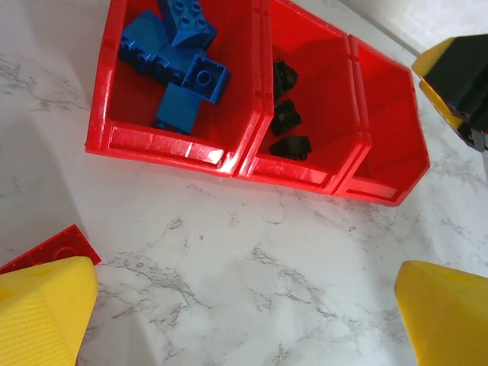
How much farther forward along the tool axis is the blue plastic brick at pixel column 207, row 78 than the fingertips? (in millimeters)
205 mm

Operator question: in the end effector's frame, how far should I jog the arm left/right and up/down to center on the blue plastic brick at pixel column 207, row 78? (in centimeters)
Left by 3.6 cm; up by 2.3 cm

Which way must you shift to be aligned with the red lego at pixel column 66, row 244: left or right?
Left

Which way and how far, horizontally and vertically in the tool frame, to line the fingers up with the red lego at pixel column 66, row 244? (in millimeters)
Left by 120 mm; down by 61 mm

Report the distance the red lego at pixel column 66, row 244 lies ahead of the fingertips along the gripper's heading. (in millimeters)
81 mm

